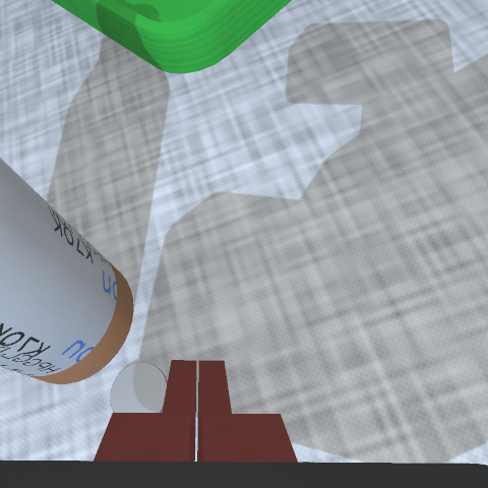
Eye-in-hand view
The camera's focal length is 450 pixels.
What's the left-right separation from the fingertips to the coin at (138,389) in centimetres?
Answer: From here, 2.0 centimeters left.
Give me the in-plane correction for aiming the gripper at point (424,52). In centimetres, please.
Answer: Move 9.7 centimeters right and 12.2 centimeters up to align with point (424,52).
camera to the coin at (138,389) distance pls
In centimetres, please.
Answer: It's roughly 15.3 centimeters from the lens.
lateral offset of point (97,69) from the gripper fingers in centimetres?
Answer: From here, 5.5 centimeters left.
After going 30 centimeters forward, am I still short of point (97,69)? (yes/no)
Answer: no
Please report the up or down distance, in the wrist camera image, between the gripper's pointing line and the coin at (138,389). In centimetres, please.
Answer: Looks like 0.5 centimeters down.
